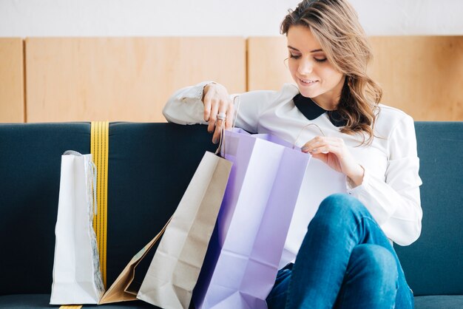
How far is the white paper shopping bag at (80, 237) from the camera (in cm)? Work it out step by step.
Edges: (88, 154), (76, 304)
Physical size ~ 37.9 cm
Size in the image = sqrt((88 - 76)**2 + (304 - 154)**2) = 150 px
Focal length ~ 1040 px
Distance from the camera = focal length * physical size / size in the image = 1040 * 37.9 / 150 = 262.8 cm
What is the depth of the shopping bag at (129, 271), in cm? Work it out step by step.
Edges: (171, 217), (104, 303)
Physical size ~ 27.7 cm
Size in the image = sqrt((171 - 104)**2 + (303 - 217)**2) = 109 px
Distance from the camera = focal length * physical size / size in the image = 1040 * 27.7 / 109 = 264.3 cm
